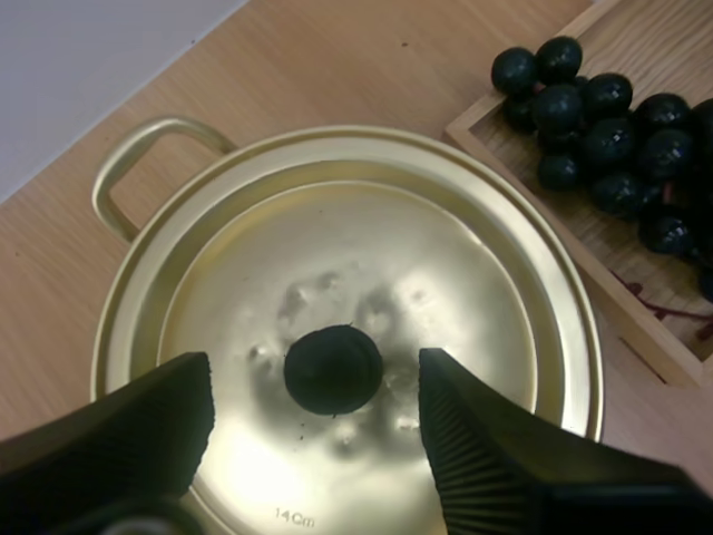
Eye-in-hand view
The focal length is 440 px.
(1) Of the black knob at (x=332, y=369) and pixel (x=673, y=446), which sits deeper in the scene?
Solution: Pixel (x=673, y=446).
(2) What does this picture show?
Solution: A gripper's two dark jaws are open on either side of the black knob of a gold-coloured metal lid, with a wooden tray of dark grapes nearby.
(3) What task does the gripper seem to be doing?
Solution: Grasping or releasing a pot lid
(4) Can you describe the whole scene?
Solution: A shiny gold-coloured pot with a looped handle and a black-knobbed lid sits on a wood-grain surface. Two dark ridged gripper jaws reach in from the bottom, one on each side of the knob. A wooden tray holding a bunch of dark, round grapes is at the upper right, and a plain pale grey area fills the upper left corner.
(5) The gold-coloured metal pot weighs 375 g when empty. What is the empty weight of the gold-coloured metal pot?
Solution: 375 g
